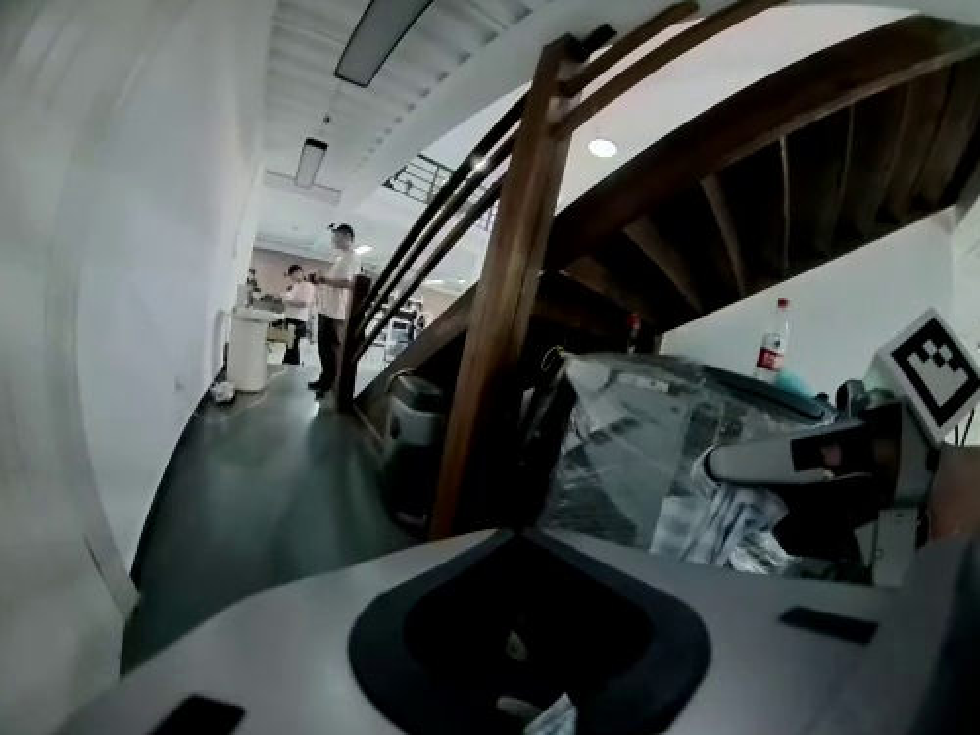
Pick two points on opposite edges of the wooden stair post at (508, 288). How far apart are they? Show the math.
True size ≈ 19.7 cm
Edge pixels: (479, 283), (535, 293)
Size in the image = √((535 - 479)² + (293 - 283)²) = 57 px
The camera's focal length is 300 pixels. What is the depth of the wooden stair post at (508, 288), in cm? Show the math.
Depth = focal length · true size / size in the image = 300 · 19.7 / 57 = 103.7 cm
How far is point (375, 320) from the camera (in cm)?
215.3
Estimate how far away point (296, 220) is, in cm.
382.8
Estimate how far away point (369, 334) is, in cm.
207.6
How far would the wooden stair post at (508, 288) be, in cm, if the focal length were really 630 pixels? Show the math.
Depth = focal length · true size / size in the image = 630 · 19.7 / 57 = 217.7 cm
